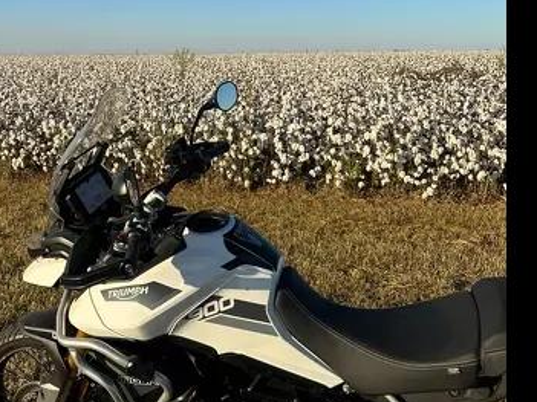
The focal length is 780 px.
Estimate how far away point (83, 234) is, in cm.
244.2
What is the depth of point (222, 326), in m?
2.328
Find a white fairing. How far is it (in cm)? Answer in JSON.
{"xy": [199, 306], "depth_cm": 236.0}
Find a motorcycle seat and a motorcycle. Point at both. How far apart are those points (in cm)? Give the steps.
Motorcycle seat: pixel (401, 338), depth ≈ 224.5 cm
Motorcycle: pixel (240, 366), depth ≈ 233.7 cm
Offset in the image plane ≈ 47.0 cm
Depth offset = 233.7 - 224.5 = 9.2 cm
Total distance = √(offset in the image plane² + depth offset²) = √(47.0² + 9.2²) = 47.9 cm
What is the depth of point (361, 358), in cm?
220.0
